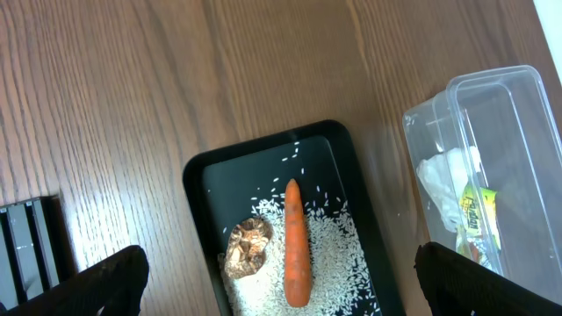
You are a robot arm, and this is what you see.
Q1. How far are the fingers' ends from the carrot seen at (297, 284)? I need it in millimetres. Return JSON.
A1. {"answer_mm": 228}

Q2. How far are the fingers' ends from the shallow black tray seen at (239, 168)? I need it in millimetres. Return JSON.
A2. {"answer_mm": 237}

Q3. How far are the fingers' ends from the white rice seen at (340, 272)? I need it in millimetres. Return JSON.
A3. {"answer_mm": 274}

